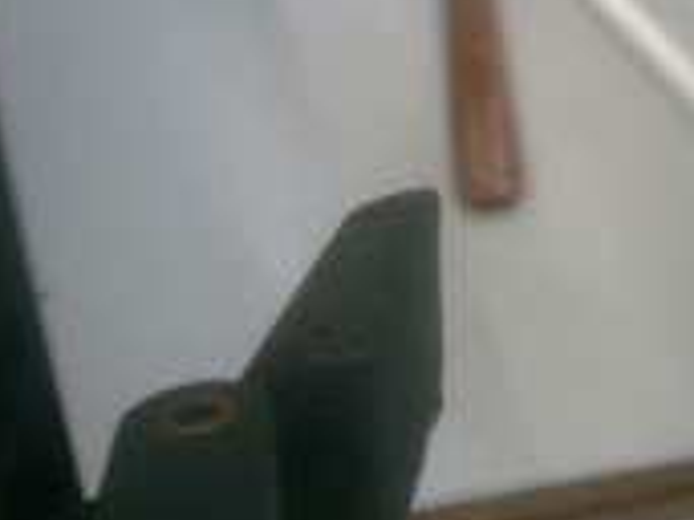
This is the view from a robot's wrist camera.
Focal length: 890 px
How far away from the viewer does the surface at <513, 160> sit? about 21.6 centimeters
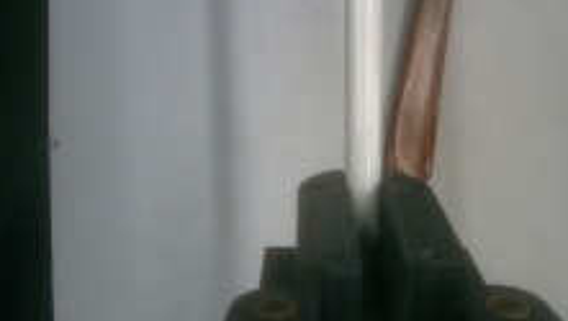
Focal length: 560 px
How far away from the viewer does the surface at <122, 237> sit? about 17.2 centimeters
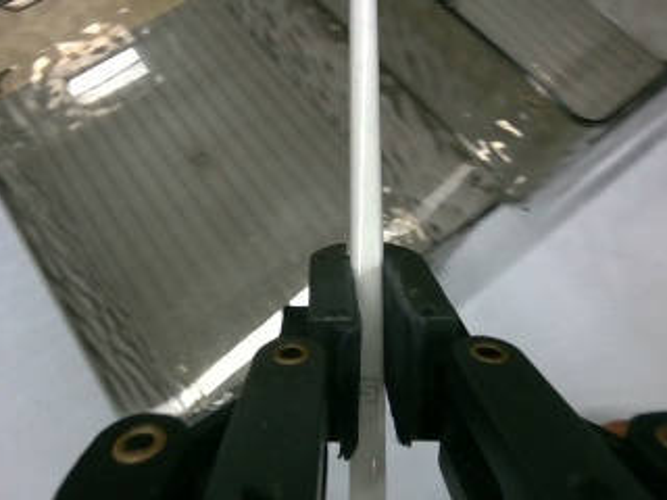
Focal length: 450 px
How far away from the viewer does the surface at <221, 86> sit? about 26.9 centimeters
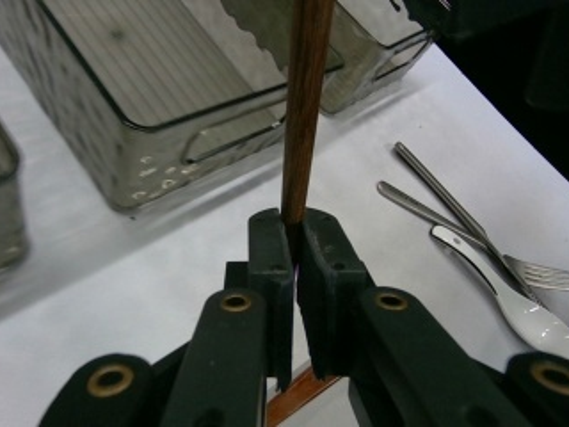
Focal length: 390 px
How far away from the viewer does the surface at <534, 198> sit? about 42.9 centimeters
